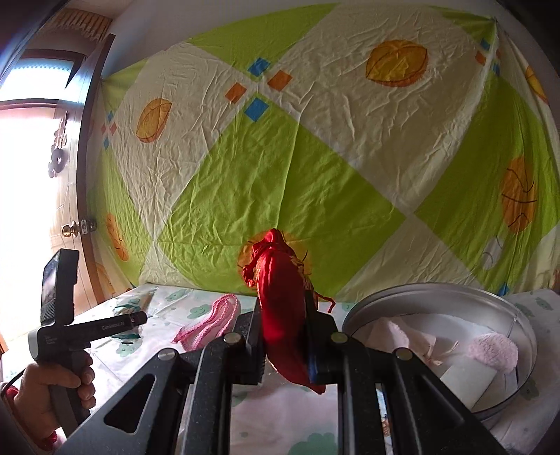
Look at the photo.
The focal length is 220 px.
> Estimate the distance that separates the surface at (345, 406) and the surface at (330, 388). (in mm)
203 mm
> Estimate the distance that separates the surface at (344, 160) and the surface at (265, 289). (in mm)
298 mm
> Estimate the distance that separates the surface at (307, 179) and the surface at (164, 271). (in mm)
439 mm
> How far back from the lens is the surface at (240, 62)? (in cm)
34.7 cm
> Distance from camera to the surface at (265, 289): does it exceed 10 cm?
no
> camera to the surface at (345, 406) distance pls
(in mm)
44 mm
